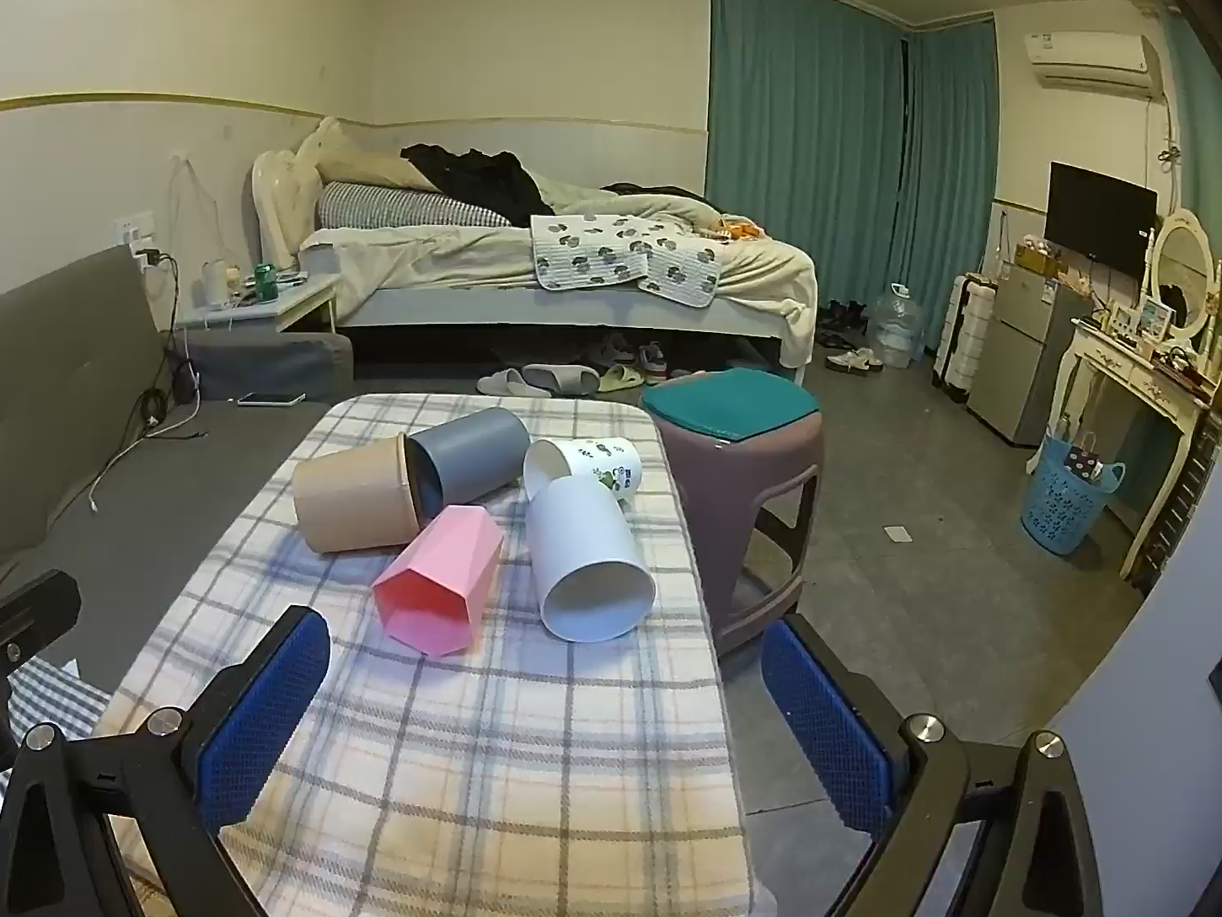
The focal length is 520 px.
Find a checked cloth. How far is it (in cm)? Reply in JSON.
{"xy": [517, 811], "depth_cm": 21.8}
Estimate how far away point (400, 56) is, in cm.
245.6
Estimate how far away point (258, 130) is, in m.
1.484
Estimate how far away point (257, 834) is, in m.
0.184
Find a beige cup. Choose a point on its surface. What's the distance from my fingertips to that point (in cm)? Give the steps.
Where the fingertips would meet: pixel (549, 606), depth: about 12.9 cm
Beige cup: pixel (353, 499), depth: about 34.9 cm
Forward = object depth - fingertip depth = 34.9 - 12.9 = 22.0 cm
Right of the fingertips: about -13.6 cm
Down from the fingertips: about -1.1 cm
Total distance = sqrt(forward^2 + right^2 + down^2) = sqrt(22.0^2 + (-13.6)^2 + (-1.1)^2) = 25.9 cm
